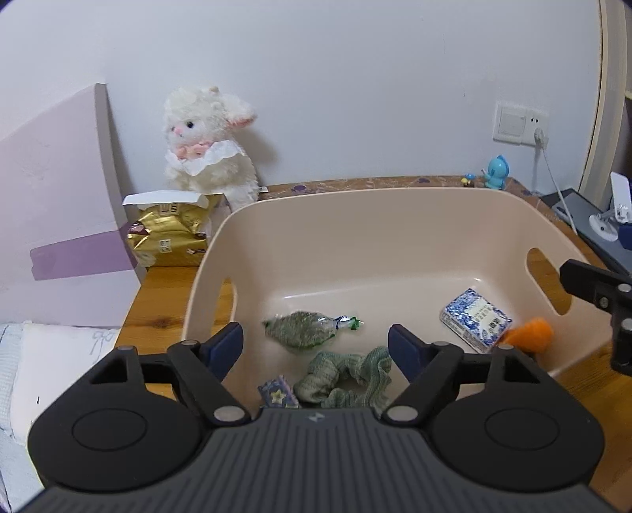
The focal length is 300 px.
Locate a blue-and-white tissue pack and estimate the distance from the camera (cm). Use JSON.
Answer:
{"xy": [476, 320], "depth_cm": 25.4}

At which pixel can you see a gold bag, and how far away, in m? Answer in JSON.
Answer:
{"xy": [170, 233], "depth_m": 0.370}

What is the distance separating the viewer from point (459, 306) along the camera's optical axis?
270 mm

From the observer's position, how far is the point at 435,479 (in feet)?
0.126

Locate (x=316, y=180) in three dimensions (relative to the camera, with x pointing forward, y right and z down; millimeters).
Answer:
(580, 1, -153)

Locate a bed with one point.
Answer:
(47, 367)

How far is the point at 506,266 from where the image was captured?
28.4cm

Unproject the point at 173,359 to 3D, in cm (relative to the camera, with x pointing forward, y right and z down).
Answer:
(8.3, -4.6, 3.3)

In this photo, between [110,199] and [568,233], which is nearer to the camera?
[568,233]

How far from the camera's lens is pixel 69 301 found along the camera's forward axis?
0.557 m

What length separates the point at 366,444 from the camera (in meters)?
0.050

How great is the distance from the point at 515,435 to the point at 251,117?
468 mm

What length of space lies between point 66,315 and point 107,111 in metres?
0.549

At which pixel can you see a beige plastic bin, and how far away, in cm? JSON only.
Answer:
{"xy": [356, 213], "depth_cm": 28.2}

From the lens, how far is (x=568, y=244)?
18.9 cm

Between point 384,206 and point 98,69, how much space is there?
0.592 meters

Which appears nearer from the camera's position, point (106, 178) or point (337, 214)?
point (337, 214)

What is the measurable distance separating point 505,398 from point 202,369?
85 millimetres

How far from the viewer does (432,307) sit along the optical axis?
0.301 meters

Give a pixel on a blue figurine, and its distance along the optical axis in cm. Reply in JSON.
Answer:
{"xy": [497, 172], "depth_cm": 50.1}

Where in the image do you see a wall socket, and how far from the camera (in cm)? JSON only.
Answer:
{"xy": [520, 122], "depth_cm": 50.1}

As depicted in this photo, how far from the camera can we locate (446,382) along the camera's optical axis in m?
0.073
